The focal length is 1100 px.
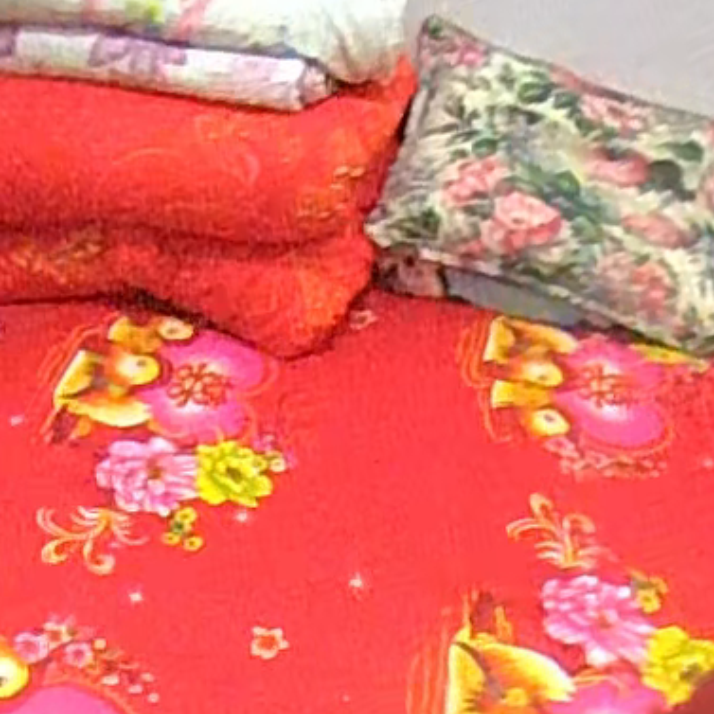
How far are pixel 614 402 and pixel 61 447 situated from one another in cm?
70.8

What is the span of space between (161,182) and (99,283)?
6.48 inches

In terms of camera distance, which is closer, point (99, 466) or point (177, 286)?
point (99, 466)

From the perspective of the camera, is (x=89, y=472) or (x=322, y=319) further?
(x=322, y=319)

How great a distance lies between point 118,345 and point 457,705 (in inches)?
25.98

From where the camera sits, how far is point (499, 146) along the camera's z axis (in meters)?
1.527

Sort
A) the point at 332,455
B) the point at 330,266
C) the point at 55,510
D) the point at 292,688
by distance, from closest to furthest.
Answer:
the point at 292,688 < the point at 55,510 < the point at 332,455 < the point at 330,266

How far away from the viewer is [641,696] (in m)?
1.039

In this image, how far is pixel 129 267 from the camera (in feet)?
4.648

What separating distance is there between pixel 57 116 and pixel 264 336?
0.368m

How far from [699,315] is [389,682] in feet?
2.522

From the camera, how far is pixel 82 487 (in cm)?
120.1

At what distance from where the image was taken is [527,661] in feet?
3.477

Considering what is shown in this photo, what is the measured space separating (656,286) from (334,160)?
49.0 centimetres

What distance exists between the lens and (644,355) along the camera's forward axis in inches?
60.97

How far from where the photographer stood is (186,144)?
1.340 meters

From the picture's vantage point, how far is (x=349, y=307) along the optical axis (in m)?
1.481

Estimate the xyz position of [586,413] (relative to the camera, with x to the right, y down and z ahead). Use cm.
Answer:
(29.2, 7.4, 142.2)

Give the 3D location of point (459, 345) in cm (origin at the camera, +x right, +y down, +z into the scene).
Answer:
(13.5, -1.4, 147.3)

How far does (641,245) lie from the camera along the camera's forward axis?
153.6cm

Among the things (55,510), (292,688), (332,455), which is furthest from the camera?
(332,455)

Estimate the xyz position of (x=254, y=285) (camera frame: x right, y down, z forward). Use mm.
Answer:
(-131, -91, 1414)

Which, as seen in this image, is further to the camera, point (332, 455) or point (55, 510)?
point (332, 455)
